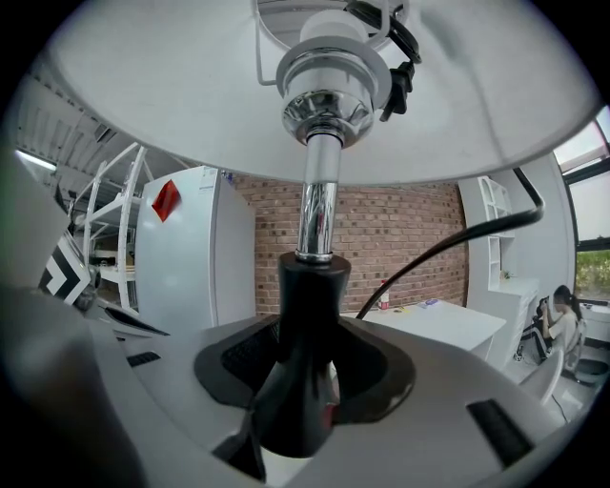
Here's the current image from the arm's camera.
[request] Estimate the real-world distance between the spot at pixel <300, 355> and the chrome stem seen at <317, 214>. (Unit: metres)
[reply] approximately 0.091 m
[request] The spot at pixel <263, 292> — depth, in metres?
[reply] approximately 1.048 m
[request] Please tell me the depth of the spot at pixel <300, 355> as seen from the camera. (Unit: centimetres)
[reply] approximately 8.2 cm
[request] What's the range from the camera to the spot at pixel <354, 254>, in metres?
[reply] approximately 1.071 m
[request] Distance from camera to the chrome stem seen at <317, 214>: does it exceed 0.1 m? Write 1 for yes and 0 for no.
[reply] 0
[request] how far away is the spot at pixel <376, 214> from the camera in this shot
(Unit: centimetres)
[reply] approximately 109.5 cm
